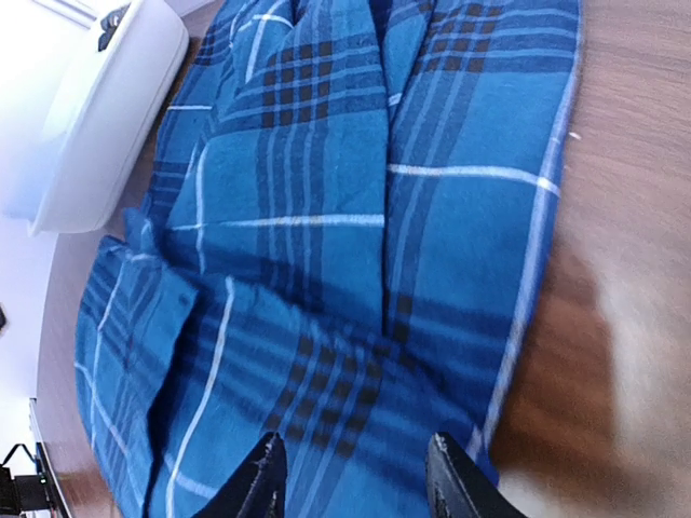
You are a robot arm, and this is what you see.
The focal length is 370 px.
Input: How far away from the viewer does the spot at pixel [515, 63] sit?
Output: 112mm.
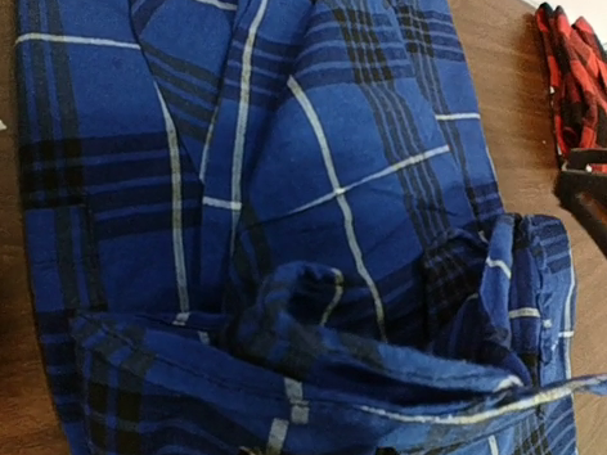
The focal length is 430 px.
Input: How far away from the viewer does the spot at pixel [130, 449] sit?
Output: 118mm.
